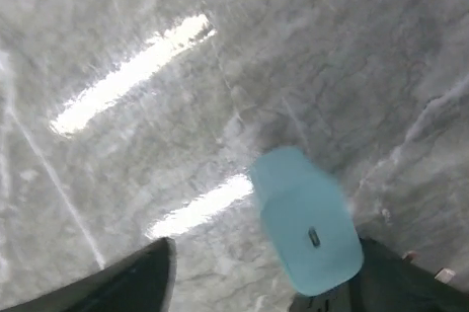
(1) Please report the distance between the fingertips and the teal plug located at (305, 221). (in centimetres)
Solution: 3.3 centimetres
